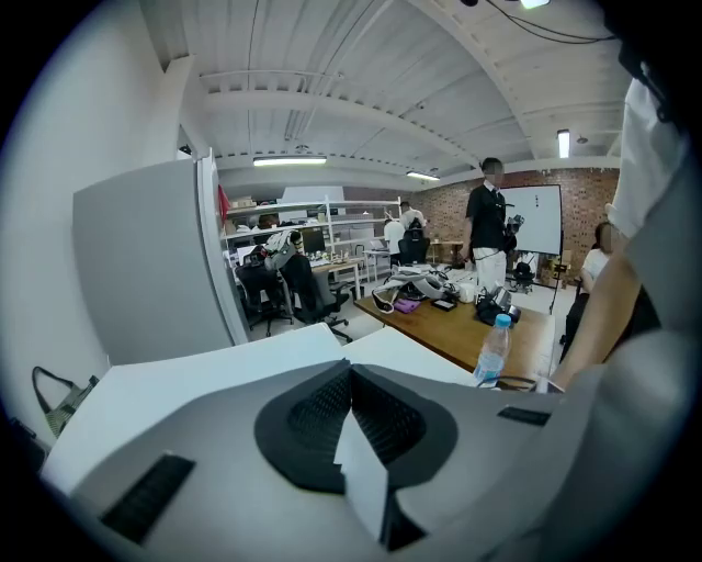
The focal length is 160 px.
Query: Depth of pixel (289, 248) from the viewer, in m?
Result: Around 1.704 meters
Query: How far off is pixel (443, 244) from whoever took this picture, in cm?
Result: Around 644.0 centimeters
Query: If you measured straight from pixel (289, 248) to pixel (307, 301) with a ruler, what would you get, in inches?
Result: Around 27.4 inches
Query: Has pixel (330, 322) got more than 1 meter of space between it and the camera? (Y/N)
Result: Y
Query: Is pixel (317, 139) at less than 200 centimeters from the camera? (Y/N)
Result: N
